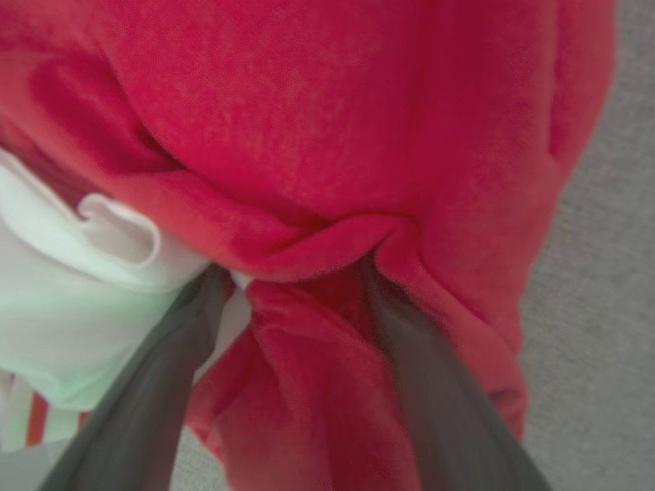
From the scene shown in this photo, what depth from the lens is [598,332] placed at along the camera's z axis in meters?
0.082

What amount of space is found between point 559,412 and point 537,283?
3.8 cm

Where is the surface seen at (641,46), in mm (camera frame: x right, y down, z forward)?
(65, -41, 66)

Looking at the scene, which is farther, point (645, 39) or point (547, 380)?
point (547, 380)

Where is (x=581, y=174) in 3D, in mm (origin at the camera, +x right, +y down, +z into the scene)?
(56, -16, 74)

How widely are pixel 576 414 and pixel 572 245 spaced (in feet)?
0.153

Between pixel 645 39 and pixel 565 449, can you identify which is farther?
pixel 565 449

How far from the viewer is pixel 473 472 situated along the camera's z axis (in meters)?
0.054

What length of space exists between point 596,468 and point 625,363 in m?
0.034

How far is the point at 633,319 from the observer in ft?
0.263

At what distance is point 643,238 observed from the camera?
0.075 meters

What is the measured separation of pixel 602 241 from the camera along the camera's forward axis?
0.077 metres

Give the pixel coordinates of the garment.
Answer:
(320, 123)

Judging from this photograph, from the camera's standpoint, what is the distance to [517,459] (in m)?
0.053

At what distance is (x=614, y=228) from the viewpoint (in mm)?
76

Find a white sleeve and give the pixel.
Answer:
[12,273]

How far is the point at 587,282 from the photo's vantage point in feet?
0.261

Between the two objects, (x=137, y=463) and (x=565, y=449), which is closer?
(x=137, y=463)
